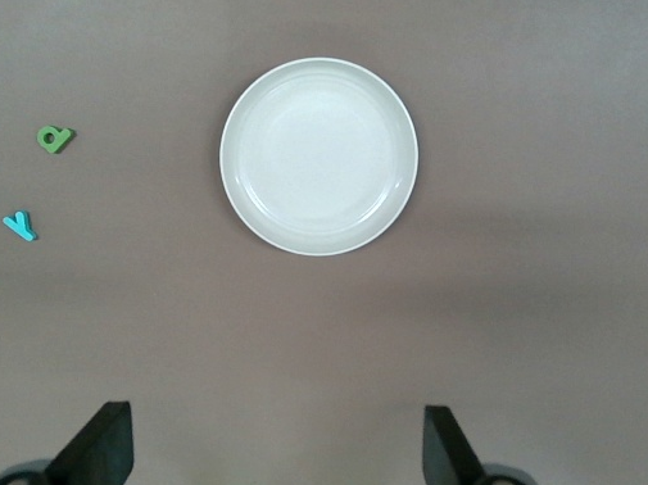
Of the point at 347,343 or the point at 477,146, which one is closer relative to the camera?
the point at 477,146

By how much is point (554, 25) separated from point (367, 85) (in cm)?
19.8

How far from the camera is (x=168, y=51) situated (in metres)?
0.483

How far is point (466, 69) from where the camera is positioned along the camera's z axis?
500mm

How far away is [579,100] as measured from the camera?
1.683 ft

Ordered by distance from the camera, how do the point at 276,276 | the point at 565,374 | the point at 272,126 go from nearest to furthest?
the point at 272,126, the point at 276,276, the point at 565,374

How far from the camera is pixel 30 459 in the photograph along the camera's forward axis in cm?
61.0

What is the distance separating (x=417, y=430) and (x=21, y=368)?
1.576 feet

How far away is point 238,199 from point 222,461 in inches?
13.34

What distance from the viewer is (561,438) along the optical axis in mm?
627

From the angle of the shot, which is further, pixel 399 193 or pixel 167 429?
pixel 167 429

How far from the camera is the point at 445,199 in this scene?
536mm

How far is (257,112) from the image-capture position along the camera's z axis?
0.494 metres

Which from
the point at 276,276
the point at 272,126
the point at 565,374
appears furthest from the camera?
the point at 565,374

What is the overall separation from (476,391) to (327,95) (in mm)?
390

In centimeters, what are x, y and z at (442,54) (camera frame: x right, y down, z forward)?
(11.8, -18.8, 49.5)

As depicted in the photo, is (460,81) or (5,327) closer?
(460,81)

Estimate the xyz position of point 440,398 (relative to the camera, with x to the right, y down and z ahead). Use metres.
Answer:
(0.141, 0.188, 0.604)

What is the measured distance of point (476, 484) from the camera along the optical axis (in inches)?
4.36

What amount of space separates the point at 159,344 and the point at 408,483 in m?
0.360

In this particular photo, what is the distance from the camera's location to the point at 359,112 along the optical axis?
50.1 cm

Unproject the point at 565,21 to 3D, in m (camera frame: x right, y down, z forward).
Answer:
(0.240, -0.220, 0.490)

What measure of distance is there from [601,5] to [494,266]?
11.14 inches
